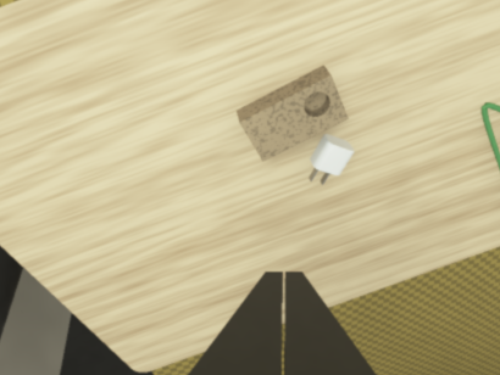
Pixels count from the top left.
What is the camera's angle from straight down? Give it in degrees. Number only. 37
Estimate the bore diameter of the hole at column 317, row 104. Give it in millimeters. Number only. 22
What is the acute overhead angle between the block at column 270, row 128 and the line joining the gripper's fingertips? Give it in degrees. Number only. 25
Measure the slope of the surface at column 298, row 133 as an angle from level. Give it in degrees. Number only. 0
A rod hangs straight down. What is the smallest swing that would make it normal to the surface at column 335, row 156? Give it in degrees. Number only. 1
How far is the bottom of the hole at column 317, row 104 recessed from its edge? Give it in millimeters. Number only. 12
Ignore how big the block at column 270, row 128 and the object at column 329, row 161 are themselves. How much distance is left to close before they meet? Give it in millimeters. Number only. 15
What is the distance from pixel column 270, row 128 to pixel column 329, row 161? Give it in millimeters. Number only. 66
